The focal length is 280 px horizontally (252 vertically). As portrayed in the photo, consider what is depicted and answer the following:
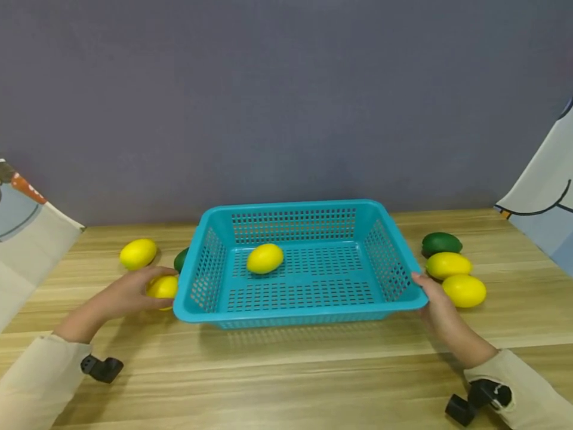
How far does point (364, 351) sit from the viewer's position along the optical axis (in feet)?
1.346

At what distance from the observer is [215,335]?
0.445 metres

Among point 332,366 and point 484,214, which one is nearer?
point 332,366

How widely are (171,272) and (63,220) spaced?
0.336m

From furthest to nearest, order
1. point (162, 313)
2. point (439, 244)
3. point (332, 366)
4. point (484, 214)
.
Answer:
point (484, 214)
point (439, 244)
point (162, 313)
point (332, 366)

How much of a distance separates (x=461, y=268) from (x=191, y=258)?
46.6 cm

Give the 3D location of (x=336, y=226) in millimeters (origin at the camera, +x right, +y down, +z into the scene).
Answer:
(105, 27, 576)

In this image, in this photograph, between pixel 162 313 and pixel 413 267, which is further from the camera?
pixel 162 313

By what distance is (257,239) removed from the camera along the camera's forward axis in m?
0.587

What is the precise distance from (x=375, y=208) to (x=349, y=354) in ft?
0.931

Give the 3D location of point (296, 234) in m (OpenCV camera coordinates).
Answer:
(0.021, 0.045, 0.584)

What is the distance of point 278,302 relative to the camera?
48.7 centimetres

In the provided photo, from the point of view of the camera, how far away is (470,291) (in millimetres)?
440

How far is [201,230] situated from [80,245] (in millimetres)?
345

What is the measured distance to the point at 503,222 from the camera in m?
0.644

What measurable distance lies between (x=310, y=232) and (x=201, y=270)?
0.764 feet

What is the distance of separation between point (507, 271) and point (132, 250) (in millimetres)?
705

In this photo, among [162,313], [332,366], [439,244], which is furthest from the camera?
[439,244]

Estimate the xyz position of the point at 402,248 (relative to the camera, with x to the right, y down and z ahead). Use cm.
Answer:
(18.8, 6.0, 44.8)

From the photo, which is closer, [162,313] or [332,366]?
[332,366]

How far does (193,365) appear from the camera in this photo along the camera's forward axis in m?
0.407

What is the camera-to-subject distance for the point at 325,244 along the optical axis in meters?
0.595

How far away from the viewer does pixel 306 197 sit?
81.48 inches
